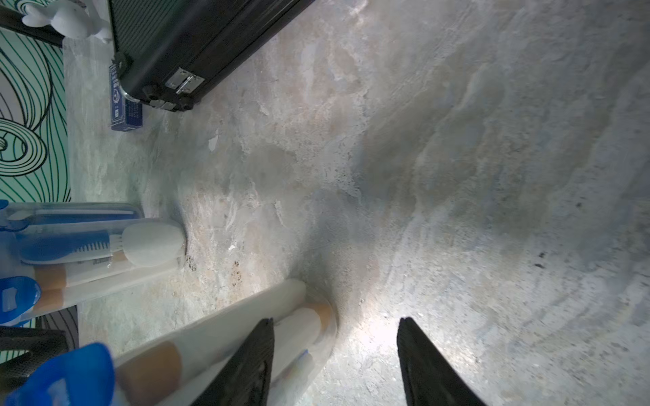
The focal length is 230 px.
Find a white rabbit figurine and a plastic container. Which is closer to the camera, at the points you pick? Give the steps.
White rabbit figurine: pixel (64, 14), depth ~ 27.4 cm
Plastic container: pixel (68, 263), depth ~ 20.4 cm
Comparison: 20.4 < 27.4
Closer to the camera: plastic container
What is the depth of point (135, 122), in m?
0.339
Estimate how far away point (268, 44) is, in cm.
21.8
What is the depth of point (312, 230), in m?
0.197
